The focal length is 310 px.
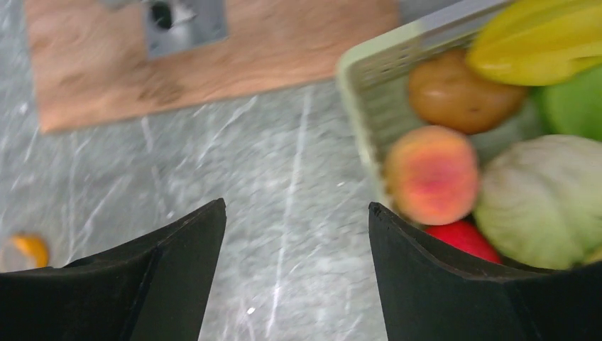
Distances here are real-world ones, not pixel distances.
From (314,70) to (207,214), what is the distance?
0.715 feet

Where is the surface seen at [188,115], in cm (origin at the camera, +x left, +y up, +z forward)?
(13.4, 6.1, 34.8)

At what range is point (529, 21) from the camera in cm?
19.3

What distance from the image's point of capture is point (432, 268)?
0.073 metres

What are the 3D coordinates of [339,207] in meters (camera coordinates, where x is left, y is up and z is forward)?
(-0.033, -0.038, 0.311)

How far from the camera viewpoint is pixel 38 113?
0.399 meters

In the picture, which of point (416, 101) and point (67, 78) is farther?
point (67, 78)

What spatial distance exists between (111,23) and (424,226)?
401 mm

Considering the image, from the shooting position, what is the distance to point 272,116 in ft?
1.067

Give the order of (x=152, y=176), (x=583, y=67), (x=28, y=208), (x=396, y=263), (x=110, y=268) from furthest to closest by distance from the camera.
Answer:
(x=28, y=208) → (x=152, y=176) → (x=583, y=67) → (x=396, y=263) → (x=110, y=268)

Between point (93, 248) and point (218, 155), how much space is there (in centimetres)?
21.1

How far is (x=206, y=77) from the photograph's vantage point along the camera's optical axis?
32.9 centimetres

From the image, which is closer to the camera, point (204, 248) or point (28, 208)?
point (204, 248)

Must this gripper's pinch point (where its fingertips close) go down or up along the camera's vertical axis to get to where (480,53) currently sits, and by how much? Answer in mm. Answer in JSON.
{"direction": "up", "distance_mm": 97}

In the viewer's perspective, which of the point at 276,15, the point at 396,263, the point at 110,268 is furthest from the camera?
the point at 276,15

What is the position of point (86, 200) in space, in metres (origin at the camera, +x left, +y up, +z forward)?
(0.277, -0.040, 0.384)

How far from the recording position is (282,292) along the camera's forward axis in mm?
327

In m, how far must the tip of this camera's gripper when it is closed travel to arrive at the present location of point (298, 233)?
0.179

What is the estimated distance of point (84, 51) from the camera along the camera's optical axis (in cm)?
36.4

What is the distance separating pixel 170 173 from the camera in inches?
13.99

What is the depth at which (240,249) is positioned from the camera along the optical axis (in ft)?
1.108

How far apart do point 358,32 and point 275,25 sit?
3.30 inches

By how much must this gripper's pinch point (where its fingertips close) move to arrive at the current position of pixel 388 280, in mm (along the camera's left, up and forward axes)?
(-35, -22, -38)

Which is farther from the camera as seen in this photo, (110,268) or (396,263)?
(396,263)

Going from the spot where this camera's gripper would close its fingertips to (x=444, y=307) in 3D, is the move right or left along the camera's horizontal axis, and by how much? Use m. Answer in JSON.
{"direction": "right", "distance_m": 0.036}

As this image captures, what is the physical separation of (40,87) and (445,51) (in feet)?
1.523

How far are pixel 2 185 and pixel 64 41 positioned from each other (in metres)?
0.220
